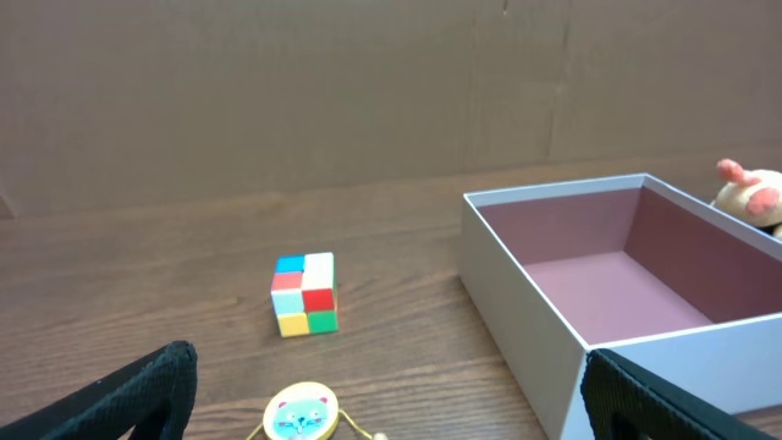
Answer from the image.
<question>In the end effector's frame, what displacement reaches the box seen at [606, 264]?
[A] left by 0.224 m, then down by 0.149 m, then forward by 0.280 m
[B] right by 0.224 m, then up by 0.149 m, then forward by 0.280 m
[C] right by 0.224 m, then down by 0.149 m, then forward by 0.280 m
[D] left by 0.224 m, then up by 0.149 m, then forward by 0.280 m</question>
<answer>C</answer>
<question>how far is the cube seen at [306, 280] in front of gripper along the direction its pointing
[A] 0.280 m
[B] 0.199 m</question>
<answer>B</answer>
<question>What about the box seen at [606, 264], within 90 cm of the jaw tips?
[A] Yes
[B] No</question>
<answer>A</answer>
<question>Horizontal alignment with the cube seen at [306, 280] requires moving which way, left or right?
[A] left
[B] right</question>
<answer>A</answer>
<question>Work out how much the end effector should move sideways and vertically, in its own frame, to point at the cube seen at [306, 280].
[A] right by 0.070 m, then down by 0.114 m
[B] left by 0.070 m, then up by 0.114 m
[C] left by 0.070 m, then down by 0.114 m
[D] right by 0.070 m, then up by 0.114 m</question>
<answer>C</answer>
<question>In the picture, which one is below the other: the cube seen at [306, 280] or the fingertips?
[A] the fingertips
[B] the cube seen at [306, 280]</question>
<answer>A</answer>
